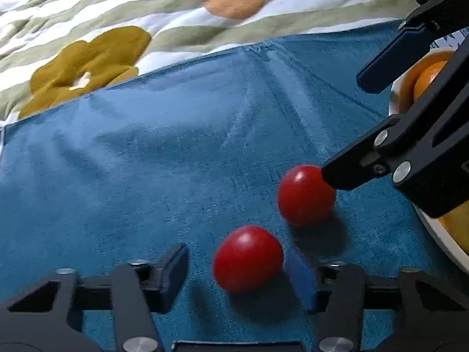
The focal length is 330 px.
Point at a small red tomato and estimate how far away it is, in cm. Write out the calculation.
Location: (250, 256)
Edges: (216, 280), (275, 238)
Apparent size = √((275 − 216)² + (280 − 238)²) = 72 px
True size ≈ 3.5 cm
Depth = focal length × true size ÷ apparent size = 330 × 3.5 ÷ 72 = 16.0 cm
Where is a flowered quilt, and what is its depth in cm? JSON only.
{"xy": [109, 14], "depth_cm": 61.9}
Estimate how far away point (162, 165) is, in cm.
20.8
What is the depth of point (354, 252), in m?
0.171
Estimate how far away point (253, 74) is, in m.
0.244
